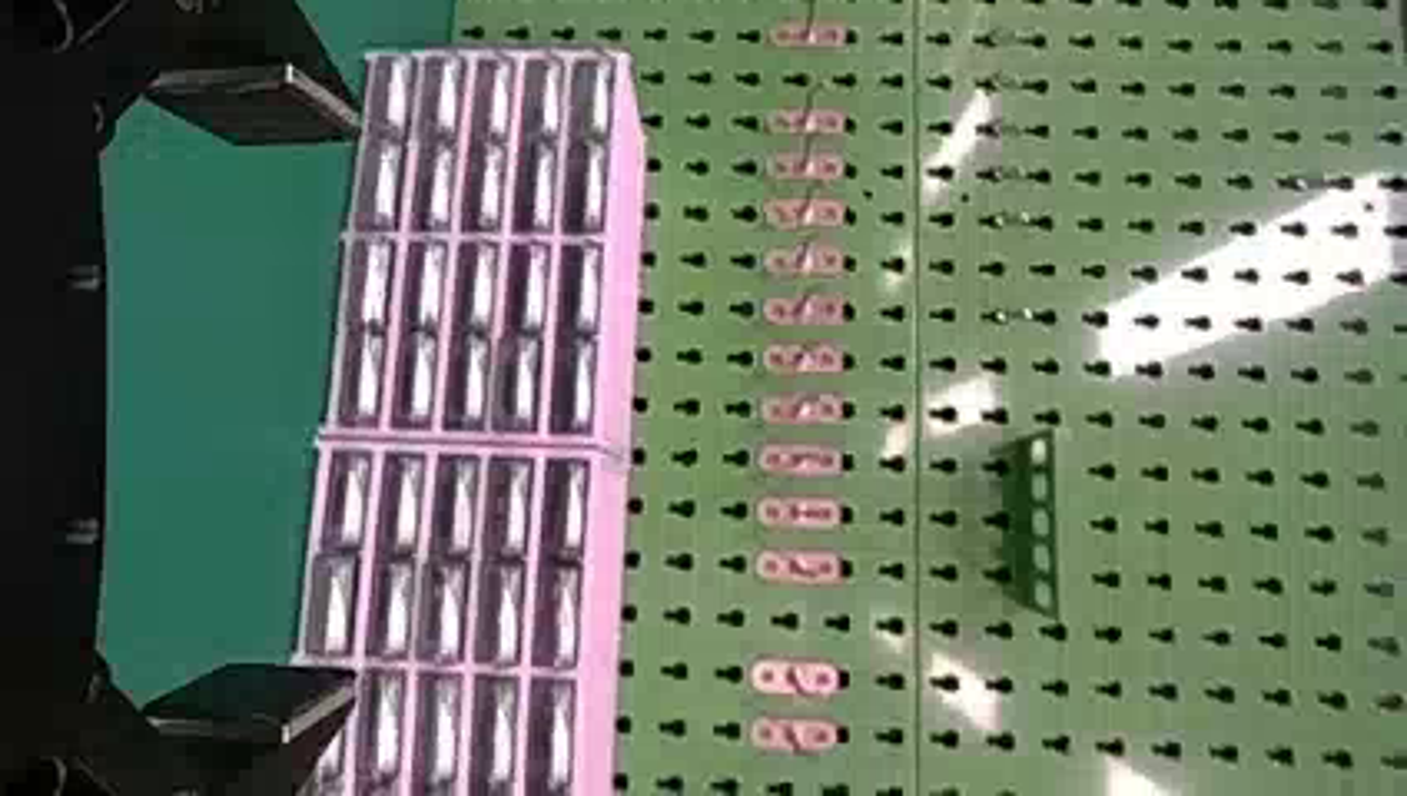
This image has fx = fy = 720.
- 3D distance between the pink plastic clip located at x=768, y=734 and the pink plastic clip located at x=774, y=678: 2 inches
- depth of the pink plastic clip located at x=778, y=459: 27 inches
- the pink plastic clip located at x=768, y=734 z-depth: 26 inches
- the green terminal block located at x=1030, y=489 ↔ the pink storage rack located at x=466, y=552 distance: 19 inches
